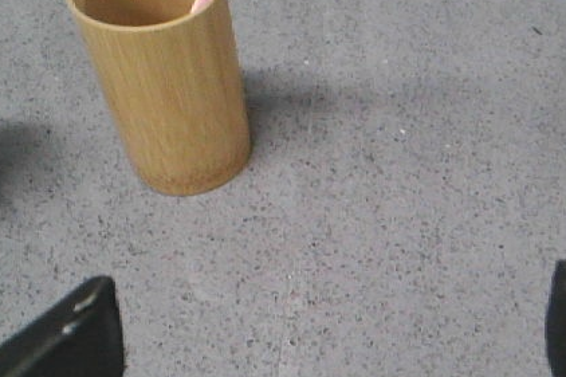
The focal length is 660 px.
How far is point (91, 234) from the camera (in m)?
0.391
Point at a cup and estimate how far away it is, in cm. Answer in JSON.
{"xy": [165, 62], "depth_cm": 32.7}
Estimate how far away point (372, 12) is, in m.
0.537
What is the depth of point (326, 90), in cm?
47.3
